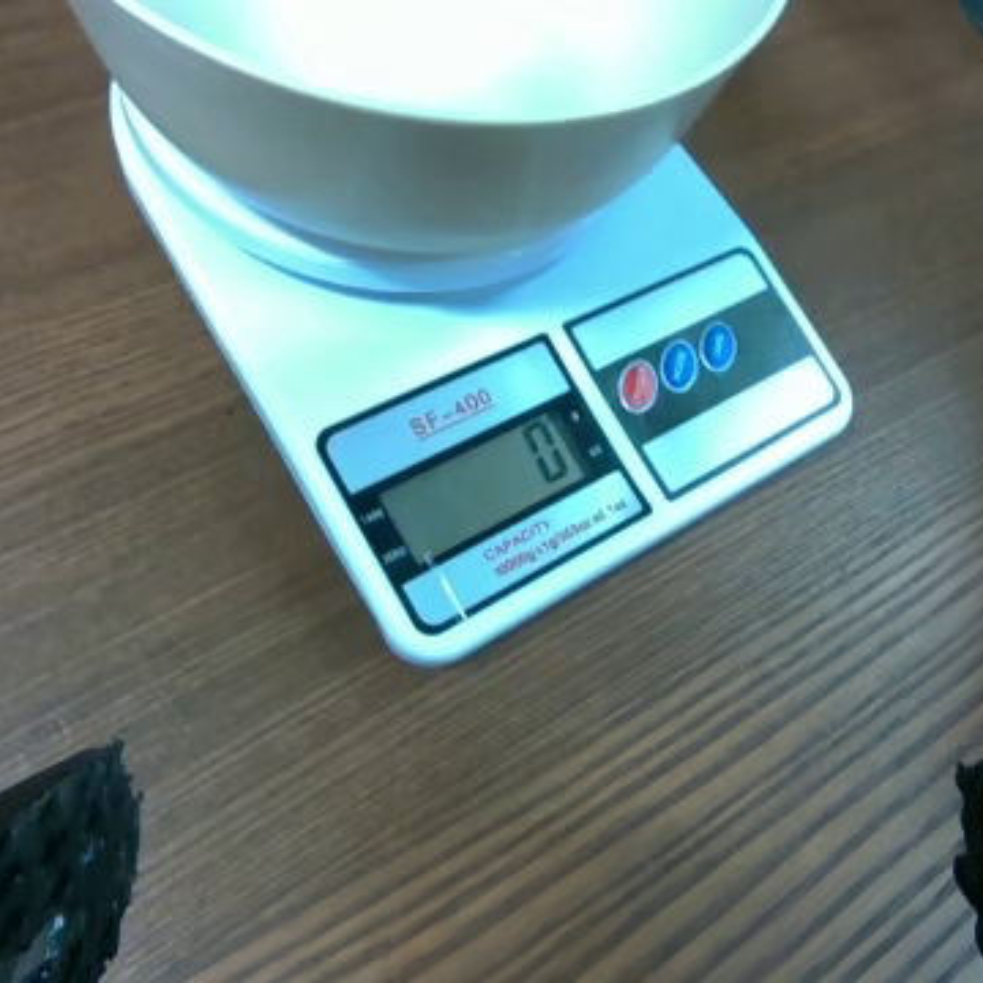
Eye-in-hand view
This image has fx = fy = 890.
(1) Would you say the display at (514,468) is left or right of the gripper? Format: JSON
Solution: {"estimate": "left"}
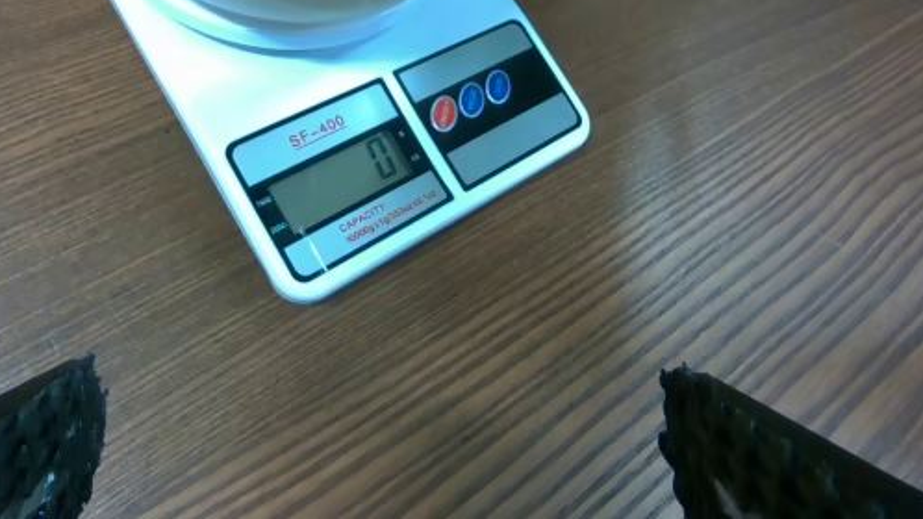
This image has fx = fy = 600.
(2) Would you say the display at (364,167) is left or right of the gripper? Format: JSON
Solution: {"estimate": "left"}
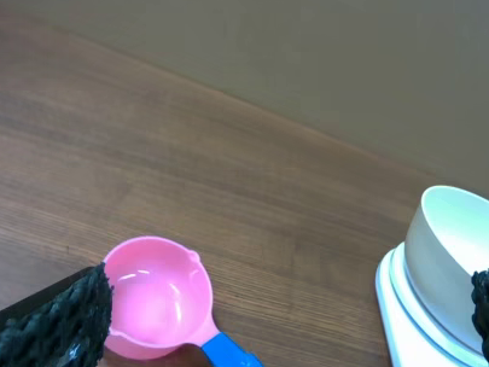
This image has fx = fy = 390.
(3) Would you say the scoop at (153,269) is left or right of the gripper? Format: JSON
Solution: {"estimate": "left"}
